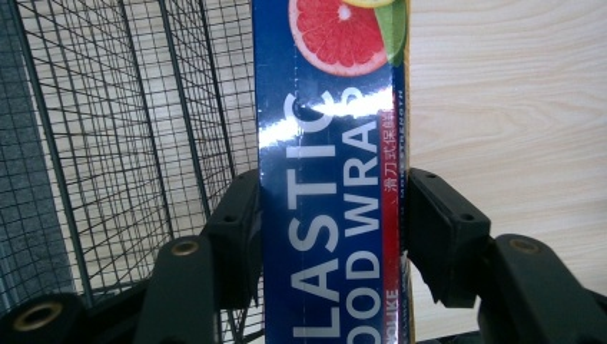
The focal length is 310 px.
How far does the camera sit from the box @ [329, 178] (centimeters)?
8.3 centimeters.
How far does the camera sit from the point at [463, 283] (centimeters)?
7.4 centimeters.
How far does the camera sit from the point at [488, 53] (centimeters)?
33.7 centimeters.
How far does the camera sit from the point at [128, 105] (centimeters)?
30.9 centimeters.
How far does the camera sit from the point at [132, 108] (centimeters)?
31.0 centimeters.
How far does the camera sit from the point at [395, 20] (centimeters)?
8.1 centimeters.
